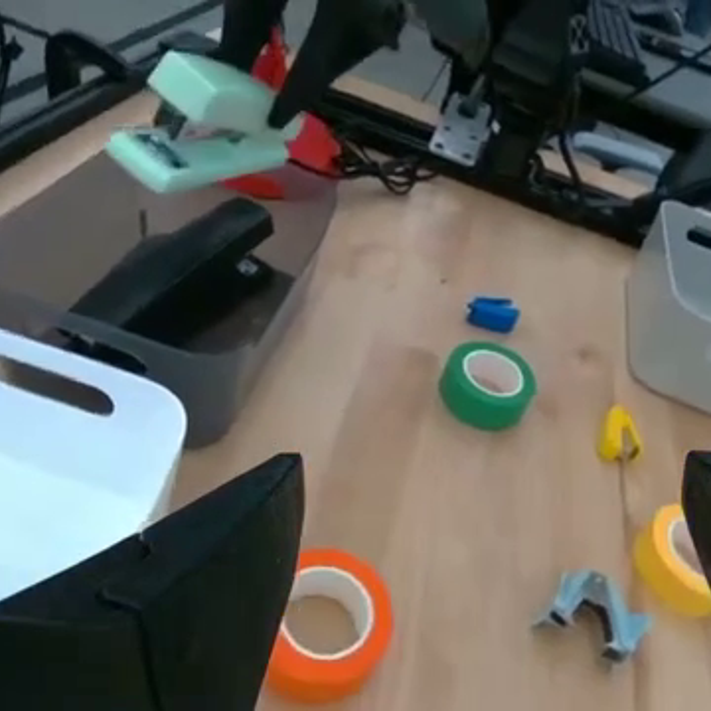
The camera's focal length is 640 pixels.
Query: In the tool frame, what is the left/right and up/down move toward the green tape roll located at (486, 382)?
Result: 2.6 cm right and 10.5 cm down
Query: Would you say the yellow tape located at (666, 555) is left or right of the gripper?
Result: Right
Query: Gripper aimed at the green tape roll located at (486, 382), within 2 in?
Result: No
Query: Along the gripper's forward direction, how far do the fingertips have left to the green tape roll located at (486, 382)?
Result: 30.6 cm
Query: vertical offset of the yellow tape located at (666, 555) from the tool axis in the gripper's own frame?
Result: 17.2 cm down
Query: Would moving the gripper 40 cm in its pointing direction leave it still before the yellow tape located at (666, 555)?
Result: No
